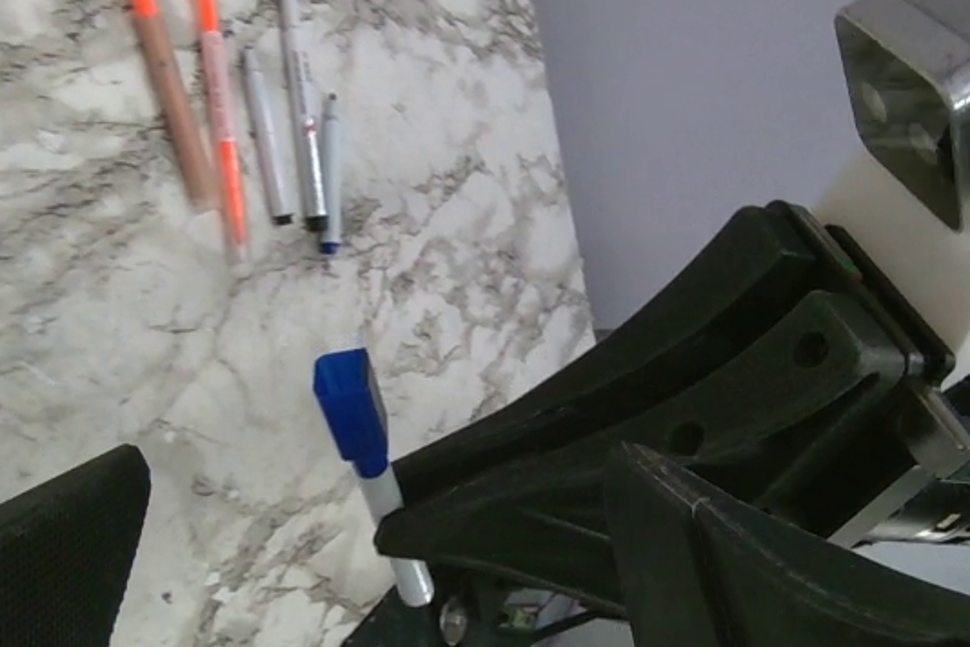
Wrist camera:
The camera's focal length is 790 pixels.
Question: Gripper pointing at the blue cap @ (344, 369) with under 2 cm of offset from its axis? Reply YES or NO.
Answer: YES

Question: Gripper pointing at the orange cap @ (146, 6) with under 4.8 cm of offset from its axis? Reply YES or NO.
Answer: NO

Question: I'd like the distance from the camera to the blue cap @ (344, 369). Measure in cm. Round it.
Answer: 17

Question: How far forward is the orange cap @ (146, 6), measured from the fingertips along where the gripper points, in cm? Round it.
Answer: 23

